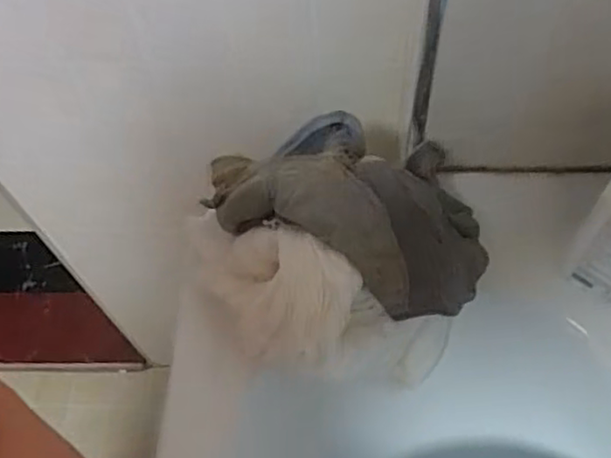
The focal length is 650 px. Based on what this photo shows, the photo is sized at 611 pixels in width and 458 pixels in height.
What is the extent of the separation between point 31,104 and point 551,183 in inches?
19.52

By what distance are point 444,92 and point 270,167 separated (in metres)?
0.145

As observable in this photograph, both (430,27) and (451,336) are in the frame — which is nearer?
(430,27)

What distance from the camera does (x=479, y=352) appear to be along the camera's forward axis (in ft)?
1.897

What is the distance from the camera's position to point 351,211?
452 millimetres

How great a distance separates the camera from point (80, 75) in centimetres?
60.2

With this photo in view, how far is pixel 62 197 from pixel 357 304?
1.576 feet

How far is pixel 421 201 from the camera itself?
1.531 feet

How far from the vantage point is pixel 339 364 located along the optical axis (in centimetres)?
48.0

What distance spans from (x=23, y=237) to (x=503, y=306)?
1154 millimetres

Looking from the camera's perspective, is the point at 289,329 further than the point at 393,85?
No

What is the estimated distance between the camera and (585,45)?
427mm

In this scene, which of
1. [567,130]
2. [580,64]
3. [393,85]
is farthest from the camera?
[393,85]

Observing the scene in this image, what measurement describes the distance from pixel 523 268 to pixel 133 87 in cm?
39.3

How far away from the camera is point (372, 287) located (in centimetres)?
45.8

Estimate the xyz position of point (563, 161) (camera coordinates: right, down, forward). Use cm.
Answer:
(22.1, -5.8, 53.9)

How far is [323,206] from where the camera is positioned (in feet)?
1.494

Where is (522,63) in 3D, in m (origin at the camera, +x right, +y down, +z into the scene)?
(0.155, -0.118, 0.451)

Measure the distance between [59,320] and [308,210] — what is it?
1.017m

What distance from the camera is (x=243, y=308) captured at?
476 mm

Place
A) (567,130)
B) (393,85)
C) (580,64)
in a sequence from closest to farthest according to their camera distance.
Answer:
(580,64) → (567,130) → (393,85)

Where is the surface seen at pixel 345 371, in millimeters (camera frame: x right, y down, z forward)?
(31, 107, 490)
